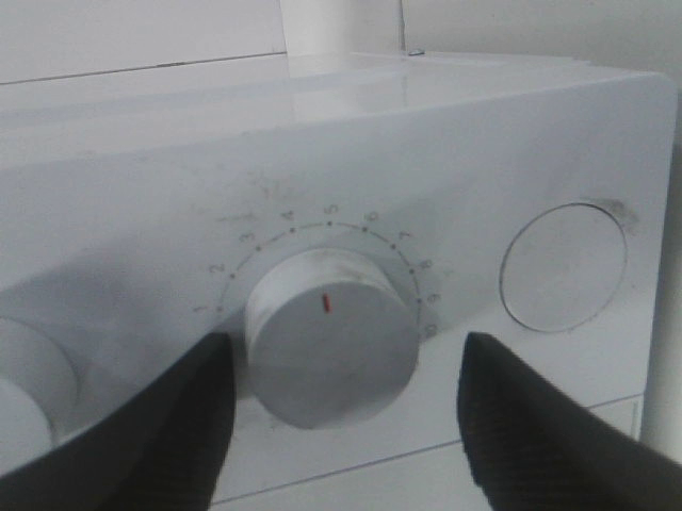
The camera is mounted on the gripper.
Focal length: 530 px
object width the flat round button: 0.036 m
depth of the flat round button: 0.136 m
